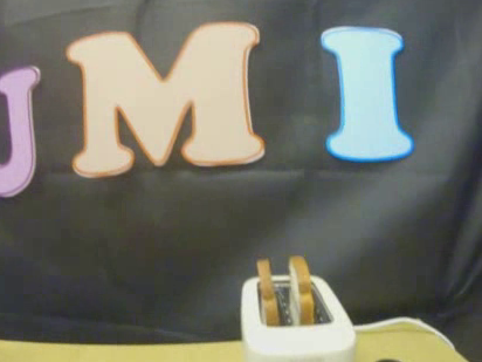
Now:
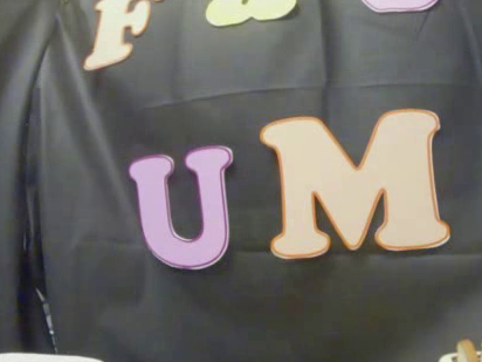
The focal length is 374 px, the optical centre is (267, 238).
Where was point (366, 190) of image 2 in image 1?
[173, 102]
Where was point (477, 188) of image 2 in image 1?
[299, 103]
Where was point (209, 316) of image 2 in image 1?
[23, 248]
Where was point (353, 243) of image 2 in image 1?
[159, 158]
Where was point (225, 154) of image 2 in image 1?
[33, 73]
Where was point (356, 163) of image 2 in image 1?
[163, 75]
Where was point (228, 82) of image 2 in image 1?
[49, 5]
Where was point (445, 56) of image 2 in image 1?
out of view
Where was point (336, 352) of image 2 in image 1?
[148, 278]
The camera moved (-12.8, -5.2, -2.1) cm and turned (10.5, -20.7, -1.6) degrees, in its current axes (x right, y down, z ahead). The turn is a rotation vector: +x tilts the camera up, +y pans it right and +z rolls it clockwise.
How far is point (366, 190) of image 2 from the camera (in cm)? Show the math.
Same point in image 1: (173, 102)
Lens distortion: too large to triangulate
Depth ≈ 75.9 cm
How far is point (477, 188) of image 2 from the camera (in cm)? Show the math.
Same point in image 1: (299, 103)
Lens distortion: too large to triangulate
Depth ≈ 69.7 cm
